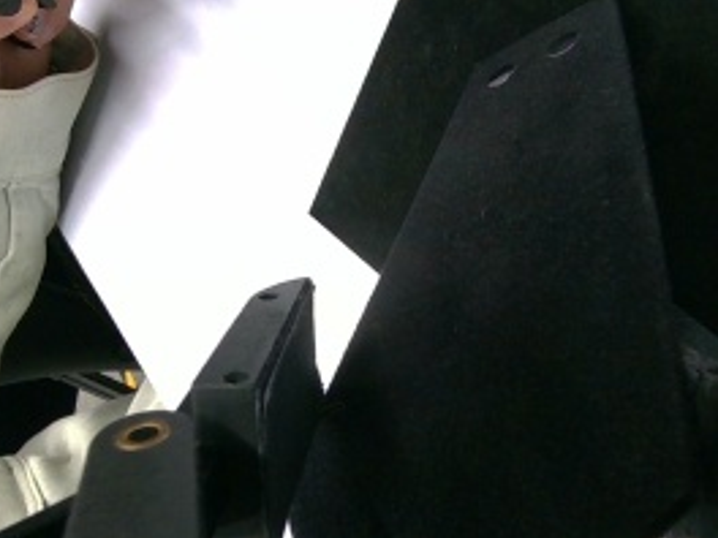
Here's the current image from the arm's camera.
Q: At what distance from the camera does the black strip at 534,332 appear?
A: 74 mm.
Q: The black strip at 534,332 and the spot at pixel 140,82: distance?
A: 268 mm.
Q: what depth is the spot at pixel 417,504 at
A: 75 mm.
